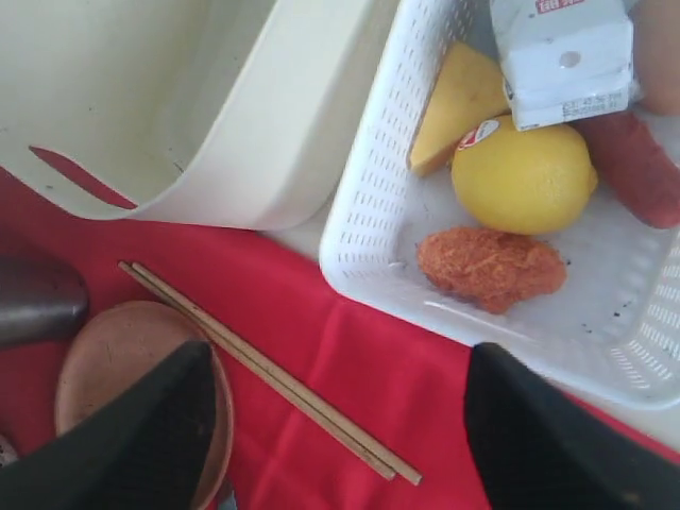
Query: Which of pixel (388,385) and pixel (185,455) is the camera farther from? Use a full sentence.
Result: Between pixel (185,455) and pixel (388,385), the one that lies farther from the camera is pixel (388,385).
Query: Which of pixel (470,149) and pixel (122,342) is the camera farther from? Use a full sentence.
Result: Between pixel (122,342) and pixel (470,149), the one that lies farther from the camera is pixel (122,342).
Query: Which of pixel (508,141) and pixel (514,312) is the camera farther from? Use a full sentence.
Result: Between pixel (514,312) and pixel (508,141), the one that lies farther from the camera is pixel (514,312).
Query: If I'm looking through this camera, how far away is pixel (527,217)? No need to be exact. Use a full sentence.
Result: Relative to the camera, pixel (527,217) sits at a depth of 244 mm.
